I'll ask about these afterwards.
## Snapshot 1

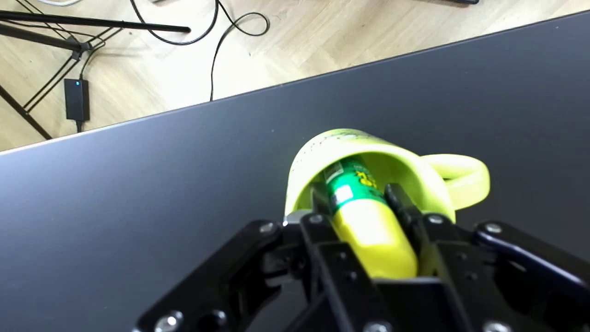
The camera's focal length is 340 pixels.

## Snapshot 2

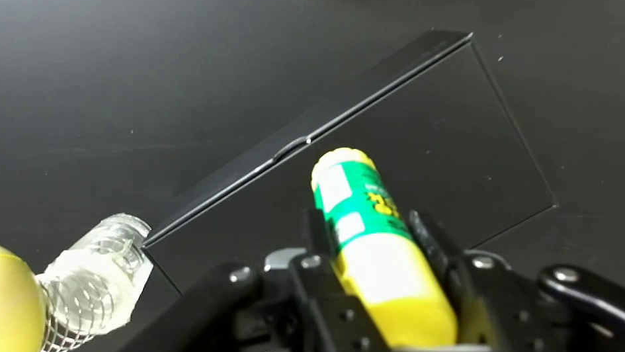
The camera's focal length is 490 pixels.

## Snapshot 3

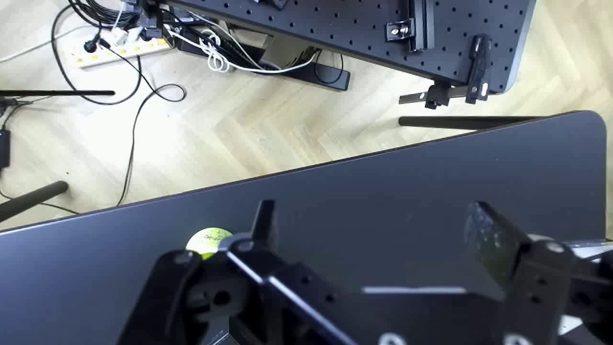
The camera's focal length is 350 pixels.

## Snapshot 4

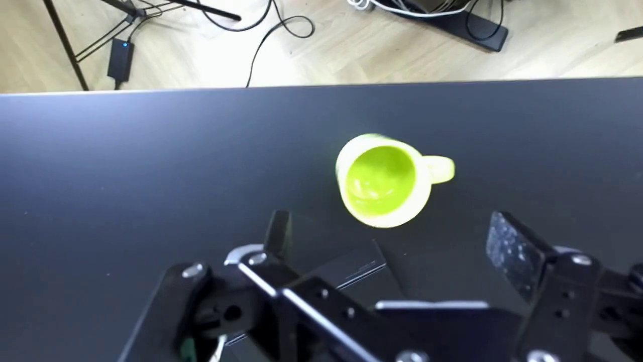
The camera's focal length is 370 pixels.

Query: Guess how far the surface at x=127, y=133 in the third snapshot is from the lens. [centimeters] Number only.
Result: 117.5
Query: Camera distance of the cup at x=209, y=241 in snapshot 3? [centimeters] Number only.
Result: 49.8
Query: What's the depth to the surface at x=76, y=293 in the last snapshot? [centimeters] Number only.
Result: 47.2
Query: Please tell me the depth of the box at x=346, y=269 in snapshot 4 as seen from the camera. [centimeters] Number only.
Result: 42.7
